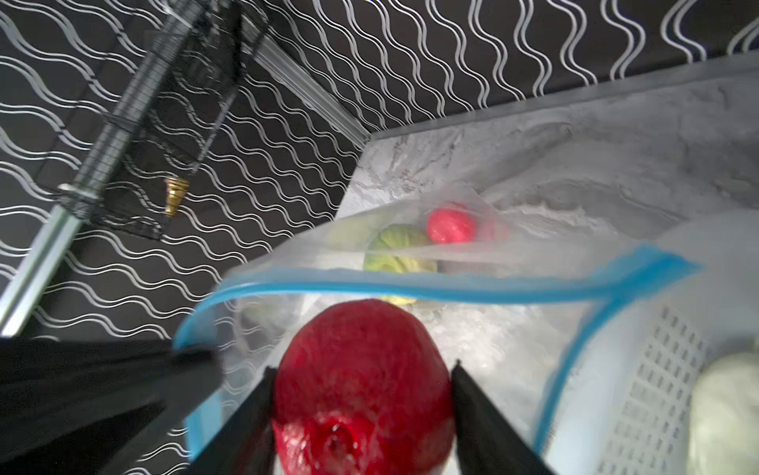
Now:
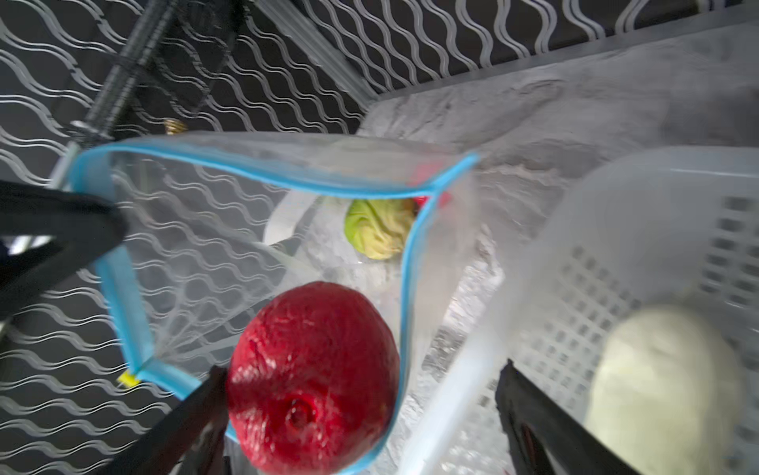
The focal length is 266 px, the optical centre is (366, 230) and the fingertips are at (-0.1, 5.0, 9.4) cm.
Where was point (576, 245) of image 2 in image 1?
[666, 307]
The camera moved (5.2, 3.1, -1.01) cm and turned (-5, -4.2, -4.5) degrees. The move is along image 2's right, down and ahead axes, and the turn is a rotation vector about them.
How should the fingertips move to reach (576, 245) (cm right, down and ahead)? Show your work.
In image 1: (666, 307)
Lens distortion: small
Corrected for the turn = (666, 307) rotated by (5, 4.2, 4.5) degrees = (698, 313)
Disparity in x = 698 - 576 = 122 px
Pixels from centre = 698 - 366 = 332 px
Depth = (focal length * move right - pixels from centre * move ahead) / disparity = (266 * 5.2 - 332 * (-1.01)) / 122 = (1383.2 - (-335.32)) / 122 = 1718.52 / 122 = 14.1 cm
Right of the camera = (x - centre x) * depth / focal length = (576 - 366) * 14.1 / 266 = 11.1 cm
Down from the camera = (y - centre y) * depth / focal length = (245 - 230) * 14.1 / 266 = 0.8 cm
From the fingertips = (right, down, depth) - fingertips = (11.1, 0.8, 14.1) - (-0.1, 5.0, 9.4) = (11.2, -4.2, 4.7) cm
Is that point where the fingertips would close? no
